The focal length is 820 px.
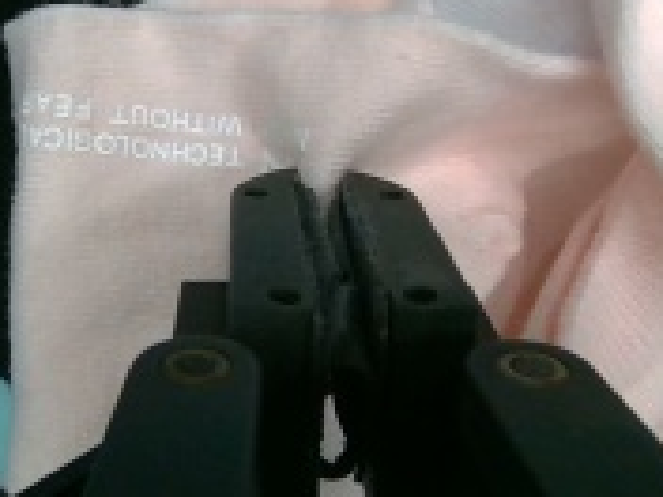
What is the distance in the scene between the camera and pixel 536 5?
11.8 cm

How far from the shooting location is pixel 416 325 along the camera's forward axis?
0.079 metres

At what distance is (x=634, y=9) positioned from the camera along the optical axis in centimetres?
9.6

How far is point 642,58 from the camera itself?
0.093m
